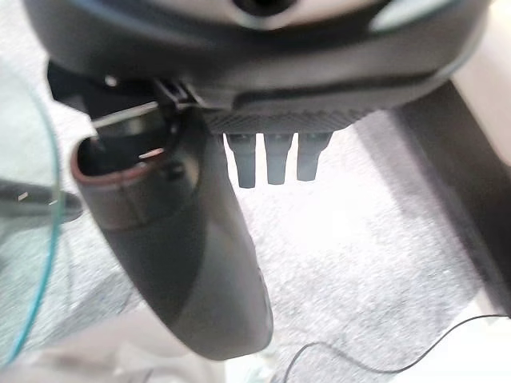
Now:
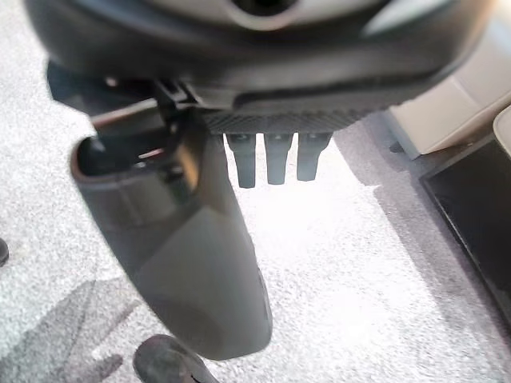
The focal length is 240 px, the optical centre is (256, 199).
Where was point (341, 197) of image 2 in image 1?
hidden
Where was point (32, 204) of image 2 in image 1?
hidden
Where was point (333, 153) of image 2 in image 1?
hidden
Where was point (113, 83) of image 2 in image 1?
on the gripper
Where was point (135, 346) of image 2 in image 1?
hidden
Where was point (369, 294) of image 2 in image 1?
[339, 203]
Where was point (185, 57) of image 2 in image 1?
on the gripper
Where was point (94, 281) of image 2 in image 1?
hidden
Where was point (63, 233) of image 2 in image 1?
hidden
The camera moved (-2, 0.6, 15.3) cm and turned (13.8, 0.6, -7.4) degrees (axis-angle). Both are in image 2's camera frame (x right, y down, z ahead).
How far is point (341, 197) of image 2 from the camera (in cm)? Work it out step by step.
Match in image 1: hidden, so can't triangulate
Depth by eye ≈ 57.0 cm
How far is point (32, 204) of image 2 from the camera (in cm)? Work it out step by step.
Match in image 1: hidden, so can't triangulate
Depth by eye ≈ 45.1 cm
